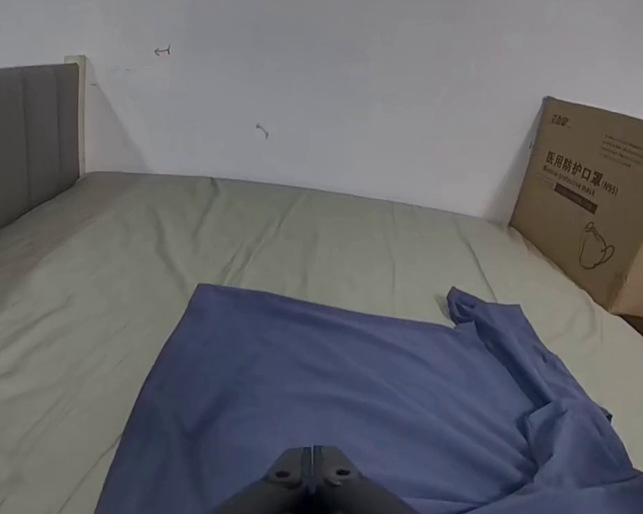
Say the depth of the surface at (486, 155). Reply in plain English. The camera is 125.6cm from the surface at (486, 155).
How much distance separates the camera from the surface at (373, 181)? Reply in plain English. 126.3cm from the camera.
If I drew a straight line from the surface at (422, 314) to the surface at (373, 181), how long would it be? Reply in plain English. Close to 71.1cm.
